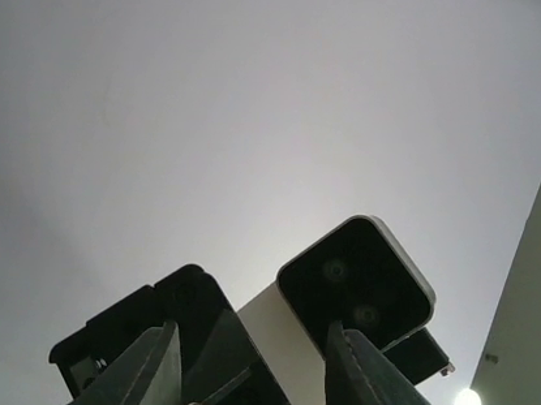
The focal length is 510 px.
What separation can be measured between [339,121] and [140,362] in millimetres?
703

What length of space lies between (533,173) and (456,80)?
0.214 meters

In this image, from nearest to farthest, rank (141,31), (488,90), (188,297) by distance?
(188,297), (141,31), (488,90)

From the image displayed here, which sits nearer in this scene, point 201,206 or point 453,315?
point 201,206

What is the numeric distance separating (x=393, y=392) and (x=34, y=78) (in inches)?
26.28

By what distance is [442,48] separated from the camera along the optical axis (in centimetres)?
78.4

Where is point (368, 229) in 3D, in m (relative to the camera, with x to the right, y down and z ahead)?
(0.032, 0.009, 0.172)

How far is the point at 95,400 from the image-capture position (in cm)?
6.4

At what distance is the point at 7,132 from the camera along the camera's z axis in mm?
627

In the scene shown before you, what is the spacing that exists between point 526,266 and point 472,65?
1.075 ft

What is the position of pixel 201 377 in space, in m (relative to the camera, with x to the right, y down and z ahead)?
(-0.017, 0.042, 0.126)

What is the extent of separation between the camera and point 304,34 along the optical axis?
0.722 m

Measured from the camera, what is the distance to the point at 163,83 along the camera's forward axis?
0.678 meters

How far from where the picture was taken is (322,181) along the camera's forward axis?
0.755 meters

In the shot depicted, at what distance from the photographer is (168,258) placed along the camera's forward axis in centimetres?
71.0

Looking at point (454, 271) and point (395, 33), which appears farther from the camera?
point (454, 271)

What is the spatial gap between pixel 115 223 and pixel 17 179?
136 millimetres

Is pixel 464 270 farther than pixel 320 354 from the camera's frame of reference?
Yes

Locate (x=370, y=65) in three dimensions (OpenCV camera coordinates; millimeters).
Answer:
(148, -203, 755)

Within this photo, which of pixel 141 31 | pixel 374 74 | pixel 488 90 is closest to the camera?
pixel 141 31

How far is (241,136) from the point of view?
2.346 feet

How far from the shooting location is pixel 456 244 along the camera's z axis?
0.830 metres

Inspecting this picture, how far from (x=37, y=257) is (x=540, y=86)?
2.663 feet
